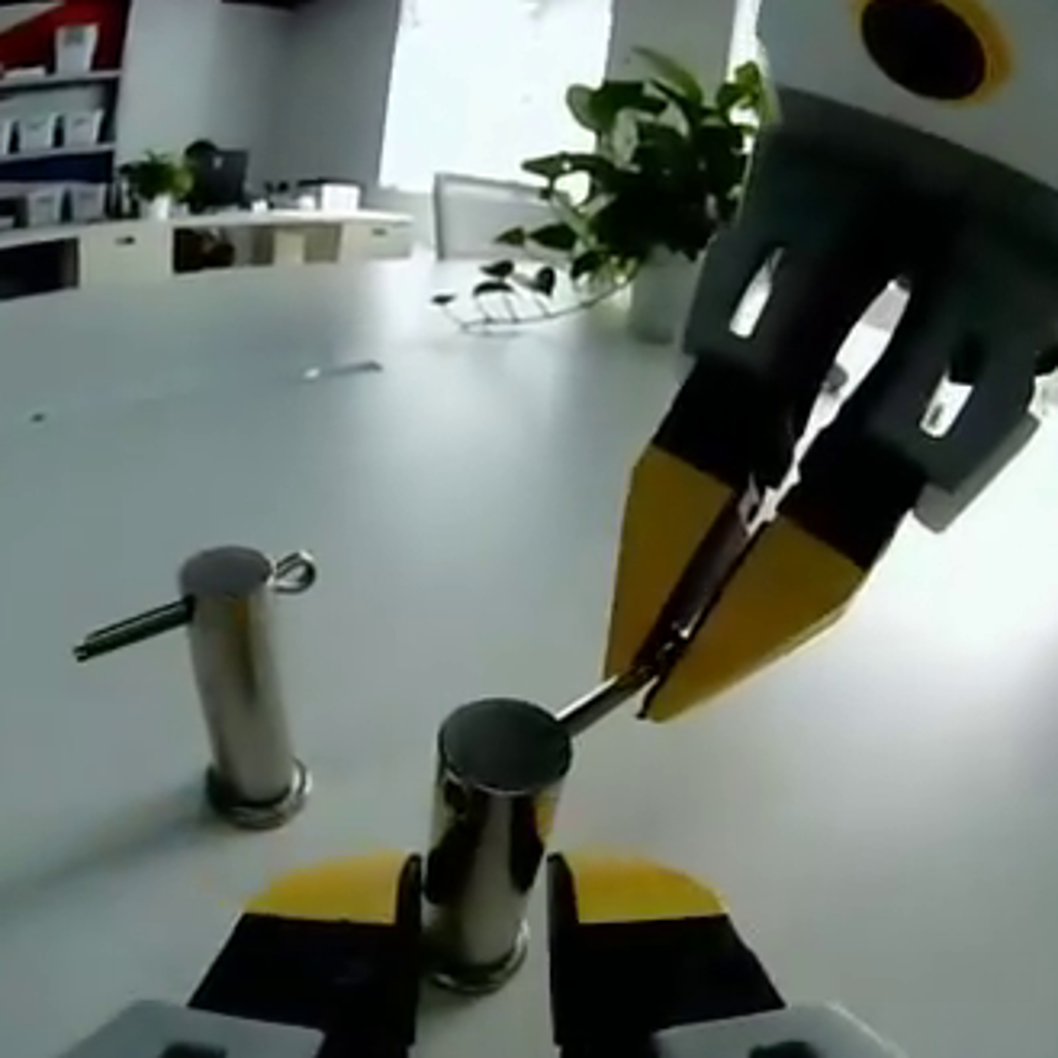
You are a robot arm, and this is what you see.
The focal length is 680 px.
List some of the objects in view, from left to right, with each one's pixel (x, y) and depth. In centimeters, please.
white storage bin: [43, 204], 346.9 cm
white storage bin: [75, 46], 315.9 cm
white storage bin: [82, 127], 343.5 cm
white cabinet: [107, 252], 219.5 cm
green potted plant: [159, 181], 251.4 cm
gray mesh office chair: [471, 213], 151.0 cm
green potted plant: [664, 172], 63.9 cm

